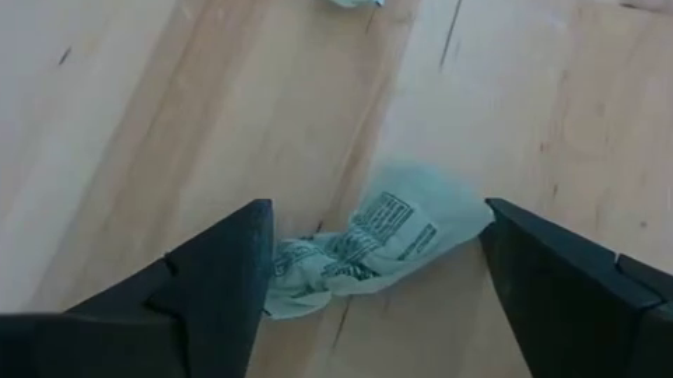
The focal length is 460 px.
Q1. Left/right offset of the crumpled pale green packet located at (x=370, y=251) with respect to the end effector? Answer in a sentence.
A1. The off-center distance of the crumpled pale green packet located at (x=370, y=251) from the gripper centerline is 0.005 metres left.

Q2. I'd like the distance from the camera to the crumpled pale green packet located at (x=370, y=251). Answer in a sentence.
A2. The z-distance from the camera to the crumpled pale green packet located at (x=370, y=251) is 0.102 metres.

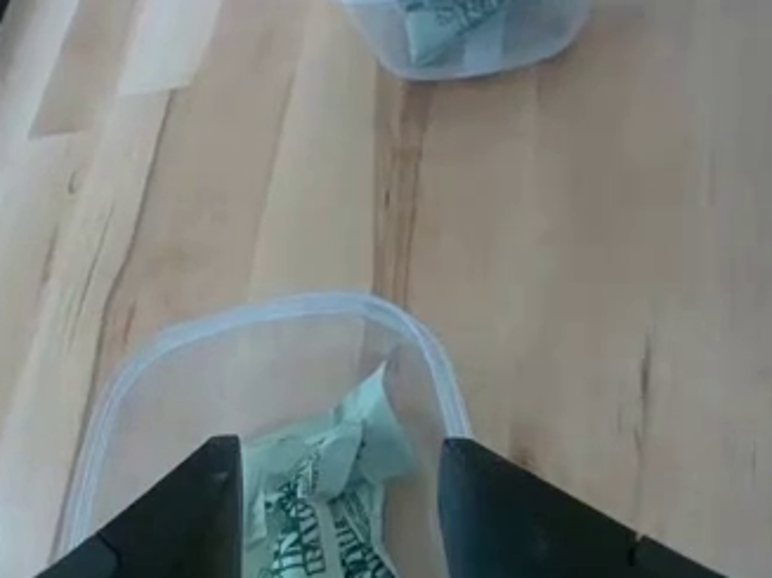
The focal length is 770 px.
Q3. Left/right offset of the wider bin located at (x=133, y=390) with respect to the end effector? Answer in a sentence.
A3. The off-center distance of the wider bin located at (x=133, y=390) from the gripper centerline is 0.057 metres left.

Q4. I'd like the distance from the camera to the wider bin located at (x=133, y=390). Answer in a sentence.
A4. The z-distance from the camera to the wider bin located at (x=133, y=390) is 0.255 metres.

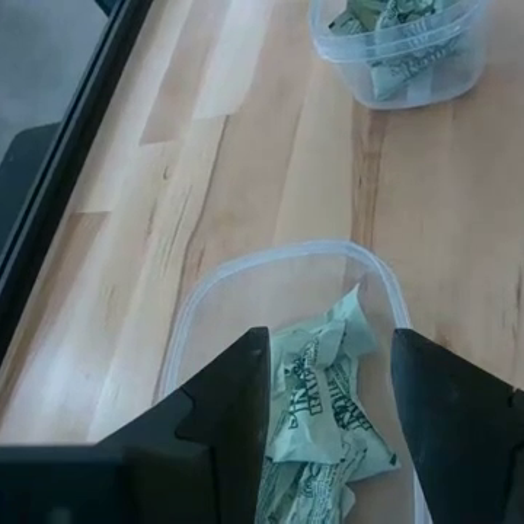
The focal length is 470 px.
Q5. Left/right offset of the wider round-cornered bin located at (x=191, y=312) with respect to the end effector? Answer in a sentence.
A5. The off-center distance of the wider round-cornered bin located at (x=191, y=312) from the gripper centerline is 0.064 metres left.

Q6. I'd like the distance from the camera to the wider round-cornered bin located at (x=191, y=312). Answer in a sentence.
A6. The z-distance from the camera to the wider round-cornered bin located at (x=191, y=312) is 0.255 metres.

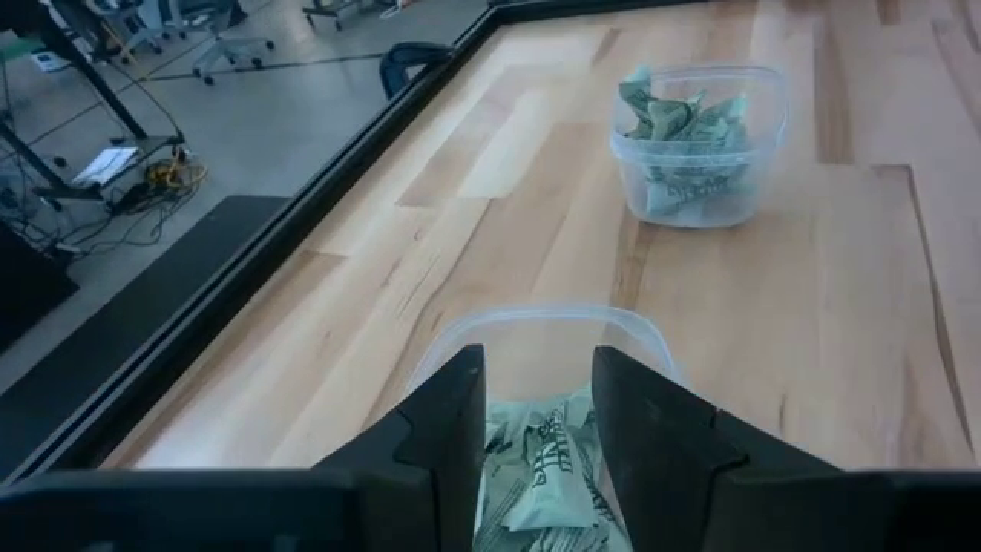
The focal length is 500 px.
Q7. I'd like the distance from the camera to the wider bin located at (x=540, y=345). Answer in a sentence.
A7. The z-distance from the camera to the wider bin located at (x=540, y=345) is 0.239 metres.

